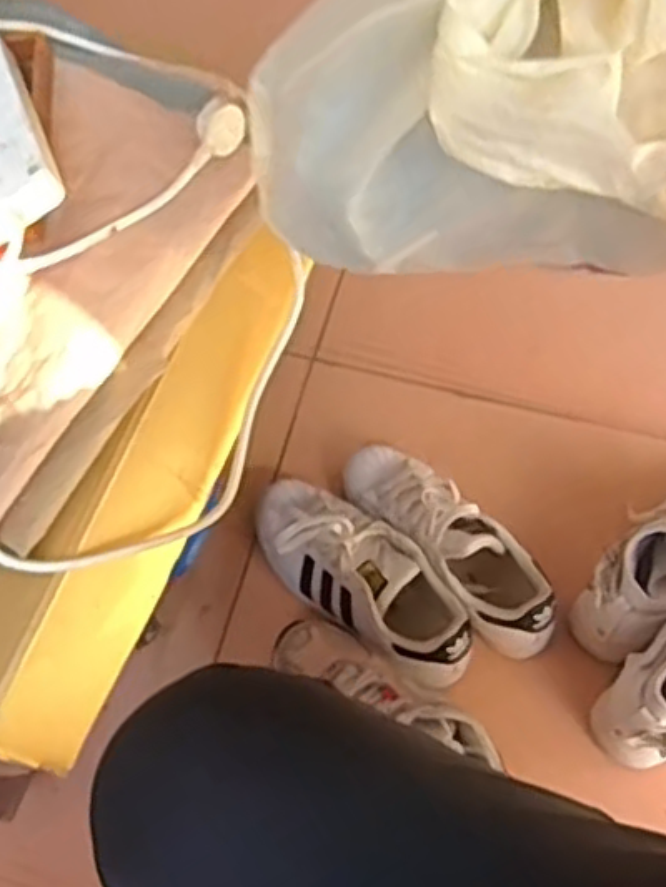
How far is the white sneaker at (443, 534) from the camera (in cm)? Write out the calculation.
Edge pixels: (362, 448), (548, 643)
Real span parallel to the image plane ≈ 25.2 cm
Span in the image = √((548 − 362)² + (643 − 448)²) = 269 px
Focal length ≈ 950 px
Depth = focal length × real span ÷ span in the image = 950 × 25.2 ÷ 269 = 89.0 cm
